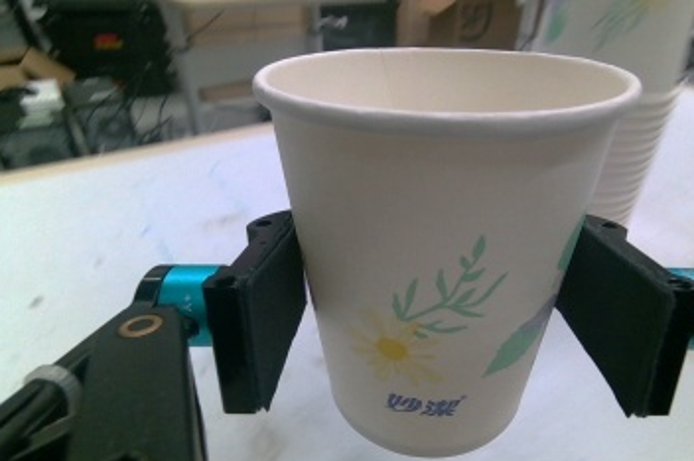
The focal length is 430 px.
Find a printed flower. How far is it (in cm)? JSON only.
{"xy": [393, 349], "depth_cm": 7.9}
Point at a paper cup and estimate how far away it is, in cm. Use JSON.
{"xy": [442, 160], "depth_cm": 5.6}
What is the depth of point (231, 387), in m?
0.075
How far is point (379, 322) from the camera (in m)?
0.077
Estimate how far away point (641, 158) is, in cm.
20.0
